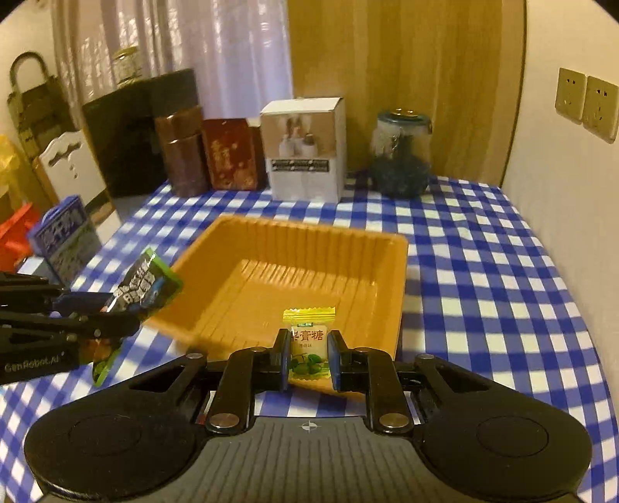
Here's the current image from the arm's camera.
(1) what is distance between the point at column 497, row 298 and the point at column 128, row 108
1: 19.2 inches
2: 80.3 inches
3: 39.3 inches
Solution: 3: 39.3 inches
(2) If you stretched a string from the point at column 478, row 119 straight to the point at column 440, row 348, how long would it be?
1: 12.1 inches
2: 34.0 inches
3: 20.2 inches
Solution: 3: 20.2 inches
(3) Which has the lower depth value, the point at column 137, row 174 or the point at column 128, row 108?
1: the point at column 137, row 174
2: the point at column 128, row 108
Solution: 2: the point at column 128, row 108
